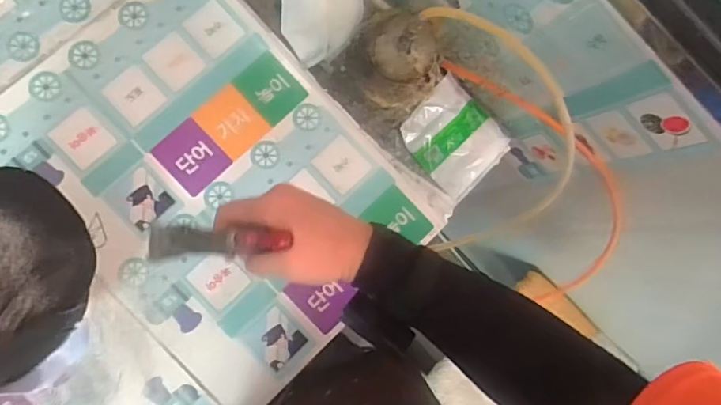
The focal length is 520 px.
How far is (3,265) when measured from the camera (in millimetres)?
439

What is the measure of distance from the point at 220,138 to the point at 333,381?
357 mm

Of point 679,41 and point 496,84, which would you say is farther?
point 496,84

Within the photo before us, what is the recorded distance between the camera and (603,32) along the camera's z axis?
51.9 centimetres

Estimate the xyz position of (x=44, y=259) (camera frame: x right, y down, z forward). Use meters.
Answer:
(-0.292, 0.052, 0.484)

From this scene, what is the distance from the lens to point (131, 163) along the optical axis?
705mm

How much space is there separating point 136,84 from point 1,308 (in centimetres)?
36.0

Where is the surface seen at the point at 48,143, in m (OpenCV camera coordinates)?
(-0.412, -0.078, 0.692)

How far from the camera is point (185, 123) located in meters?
0.719

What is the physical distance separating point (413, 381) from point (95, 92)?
56.1 cm

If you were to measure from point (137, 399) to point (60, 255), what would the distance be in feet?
0.907

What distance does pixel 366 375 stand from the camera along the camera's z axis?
2.129 feet

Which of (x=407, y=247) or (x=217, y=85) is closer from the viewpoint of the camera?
(x=407, y=247)

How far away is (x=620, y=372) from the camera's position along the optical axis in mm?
431

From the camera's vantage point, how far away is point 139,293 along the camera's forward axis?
2.266 feet

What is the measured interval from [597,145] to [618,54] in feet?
0.534

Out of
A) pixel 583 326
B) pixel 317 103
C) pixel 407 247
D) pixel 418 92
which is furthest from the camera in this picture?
pixel 583 326

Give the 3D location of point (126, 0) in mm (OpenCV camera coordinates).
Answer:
(-322, -278, 721)

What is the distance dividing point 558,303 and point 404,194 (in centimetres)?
55.4

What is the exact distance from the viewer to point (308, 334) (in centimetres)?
71.8

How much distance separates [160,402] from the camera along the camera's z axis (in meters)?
0.683

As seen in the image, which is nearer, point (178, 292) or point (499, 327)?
point (499, 327)

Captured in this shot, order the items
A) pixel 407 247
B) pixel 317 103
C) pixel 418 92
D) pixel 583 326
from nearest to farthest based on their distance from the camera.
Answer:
1. pixel 407 247
2. pixel 418 92
3. pixel 317 103
4. pixel 583 326
